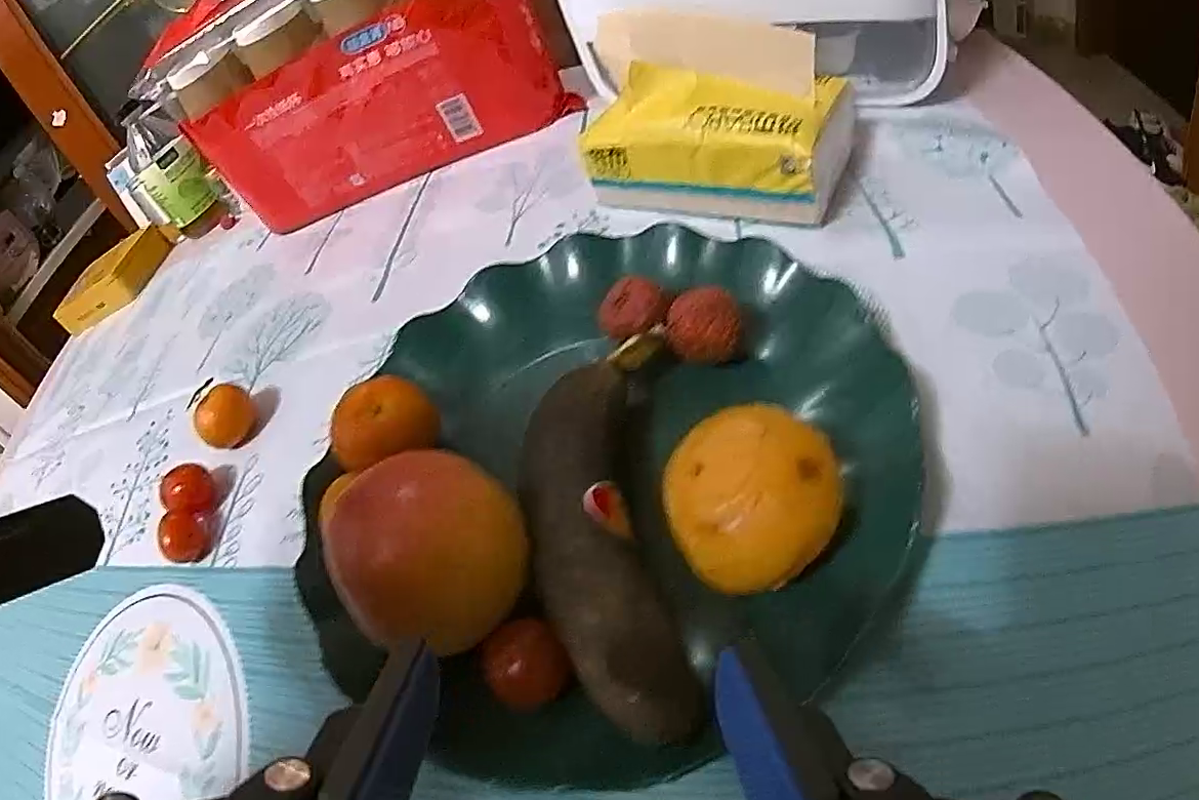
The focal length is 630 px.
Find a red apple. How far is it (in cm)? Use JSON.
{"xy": [426, 548], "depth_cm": 17.3}
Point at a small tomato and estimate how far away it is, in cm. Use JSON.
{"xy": [526, 663], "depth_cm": 18.1}
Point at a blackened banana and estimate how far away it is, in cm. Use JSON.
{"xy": [589, 531], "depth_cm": 18.6}
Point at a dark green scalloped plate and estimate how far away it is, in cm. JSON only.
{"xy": [841, 317], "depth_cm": 21.4}
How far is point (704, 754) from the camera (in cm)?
15.1
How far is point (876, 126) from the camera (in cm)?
31.2
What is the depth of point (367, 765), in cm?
8.0
